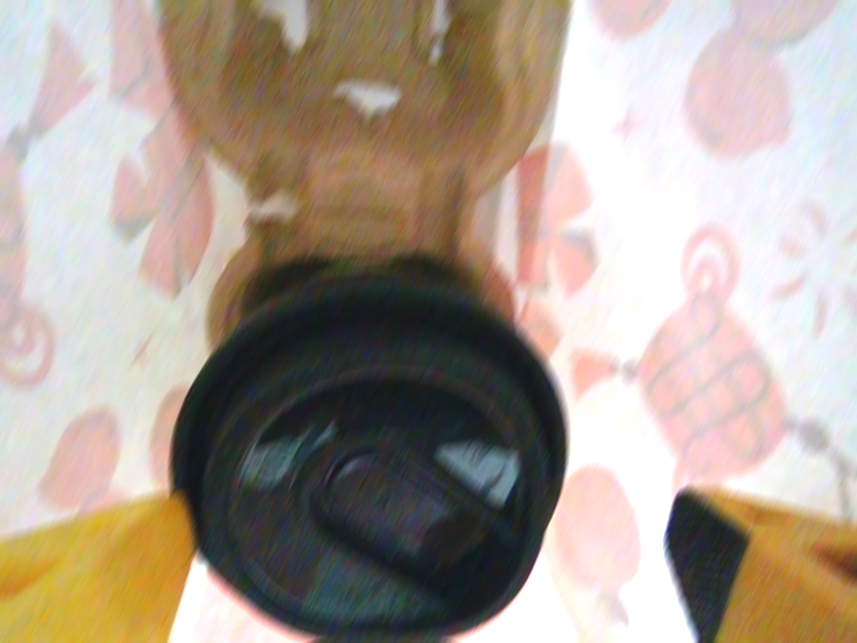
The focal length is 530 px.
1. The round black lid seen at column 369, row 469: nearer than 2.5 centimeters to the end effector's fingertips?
Yes
